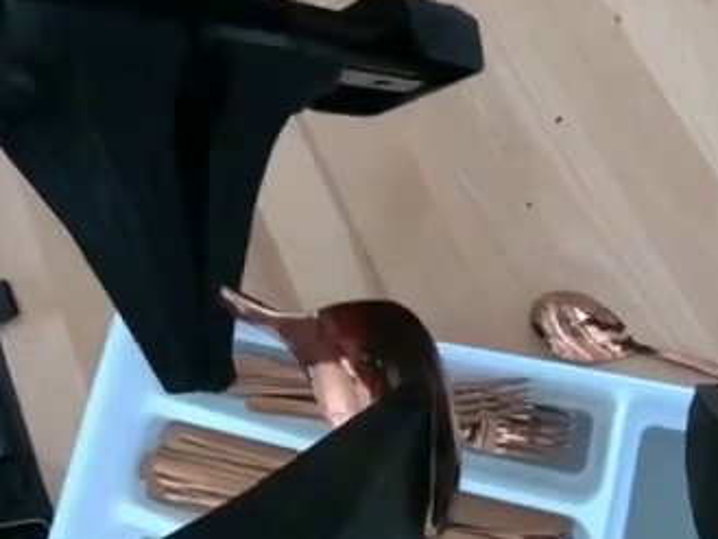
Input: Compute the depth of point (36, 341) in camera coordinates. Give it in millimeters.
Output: 469 millimeters.
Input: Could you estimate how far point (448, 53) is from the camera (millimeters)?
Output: 192 millimeters.
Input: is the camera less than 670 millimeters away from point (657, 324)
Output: Yes.
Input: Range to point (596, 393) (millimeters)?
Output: 310 millimeters.
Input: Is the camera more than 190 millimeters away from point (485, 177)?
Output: Yes.
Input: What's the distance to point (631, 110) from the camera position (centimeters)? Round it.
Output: 37 centimeters.
